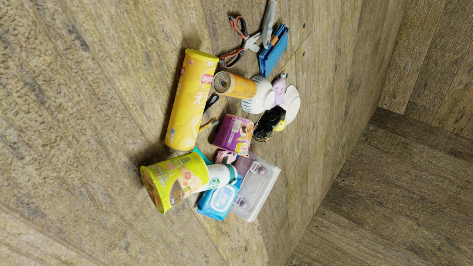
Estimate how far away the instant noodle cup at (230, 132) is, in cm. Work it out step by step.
Edge pixels: (213, 139), (249, 151)
Actual span parallel to the image plane ≈ 10.4 cm
Span in the image = √((249 − 213)² + (151 − 139)²) = 38 px
Focal length ≈ 340 px
Depth = focal length × actual span ÷ span in the image = 340 × 10.4 ÷ 38 = 93.1 cm
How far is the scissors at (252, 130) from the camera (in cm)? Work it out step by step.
Edge pixels: (263, 112), (240, 155)
Actual span parallel to the image plane ≈ 15.1 cm
Span in the image = √((263 − 240)² + (155 − 112)²) = 49 px
Depth = focal length × actual span ÷ span in the image = 340 × 15.1 ÷ 49 = 104.8 cm
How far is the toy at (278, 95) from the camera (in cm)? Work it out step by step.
Edge pixels: (279, 78), (277, 105)
Actual span parallel to the image plane ≈ 9.1 cm
Span in the image = √((279 − 277)² + (105 − 78)²) = 27 px
Depth = focal length × actual span ÷ span in the image = 340 × 9.1 ÷ 27 = 114.6 cm
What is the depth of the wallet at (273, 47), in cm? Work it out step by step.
Edge pixels: (288, 28), (260, 72)
Actual span parallel to the image plane ≈ 15.6 cm
Span in the image = √((288 − 260)² + (72 − 28)²) = 52 px
Depth = focal length × actual span ÷ span in the image = 340 × 15.6 ÷ 52 = 102.0 cm
